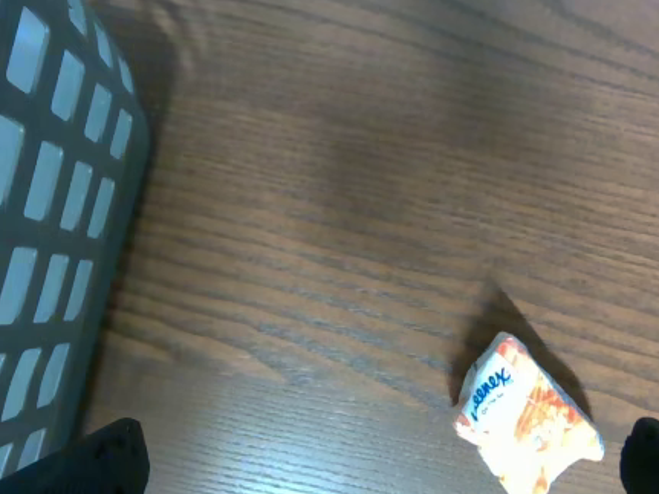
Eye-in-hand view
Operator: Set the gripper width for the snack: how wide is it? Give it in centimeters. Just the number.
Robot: 6.0
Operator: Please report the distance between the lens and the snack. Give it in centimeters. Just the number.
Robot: 21.4
